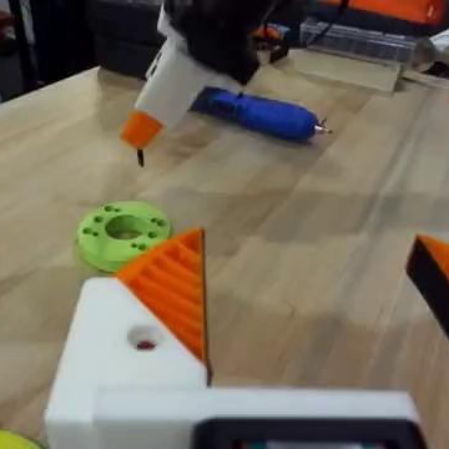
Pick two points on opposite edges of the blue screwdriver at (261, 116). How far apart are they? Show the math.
Physical size ~ 4.4 cm
Opposite edges: (258, 130), (267, 99)
Apparent size = sqrt((267 - 258)**2 + (130 - 99)**2) = 32 px
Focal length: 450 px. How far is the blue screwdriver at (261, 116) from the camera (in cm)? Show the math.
Depth = focal length * physical size / apparent size = 450 * 4.4 / 32 = 61.9 cm
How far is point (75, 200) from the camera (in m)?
0.498
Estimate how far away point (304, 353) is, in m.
0.352
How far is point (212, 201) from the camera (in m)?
0.508
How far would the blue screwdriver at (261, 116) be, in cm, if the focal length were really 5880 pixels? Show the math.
Depth = focal length * physical size / apparent size = 5880 * 4.4 / 32 = 808.5 cm
